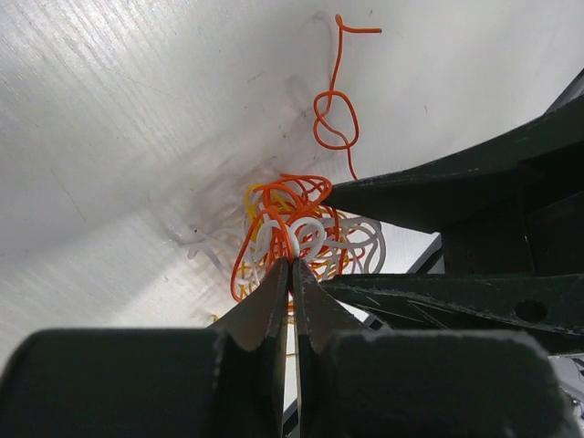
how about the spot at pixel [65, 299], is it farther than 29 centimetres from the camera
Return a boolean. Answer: false
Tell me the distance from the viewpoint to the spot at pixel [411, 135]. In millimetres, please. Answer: about 280 millimetres
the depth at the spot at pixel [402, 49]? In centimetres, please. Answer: about 23.0 centimetres
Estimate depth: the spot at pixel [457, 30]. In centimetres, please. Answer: about 26.3 centimetres
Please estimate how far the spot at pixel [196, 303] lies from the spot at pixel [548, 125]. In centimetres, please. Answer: about 18.8 centimetres
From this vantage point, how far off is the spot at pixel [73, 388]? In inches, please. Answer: about 1.2 inches
